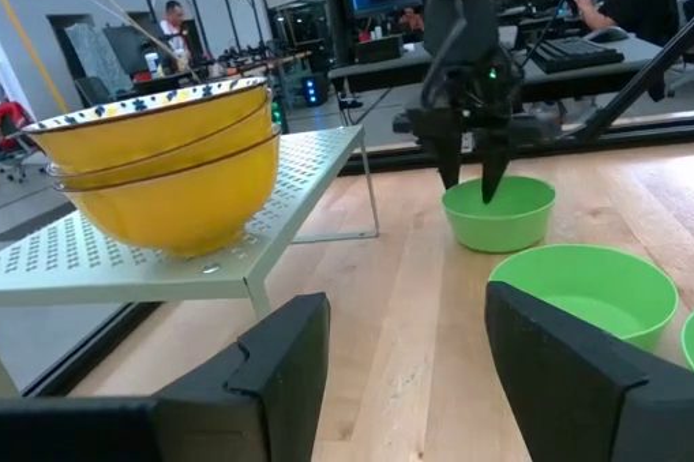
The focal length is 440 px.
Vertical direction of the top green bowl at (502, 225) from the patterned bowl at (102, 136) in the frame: down
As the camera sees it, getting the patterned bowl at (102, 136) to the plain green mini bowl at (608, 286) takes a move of 299 mm to the right, 86 mm down and 158 mm forward.
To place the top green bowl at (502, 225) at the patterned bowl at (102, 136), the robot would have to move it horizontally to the left in the image.
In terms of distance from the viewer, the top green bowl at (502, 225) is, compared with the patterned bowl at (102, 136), farther.
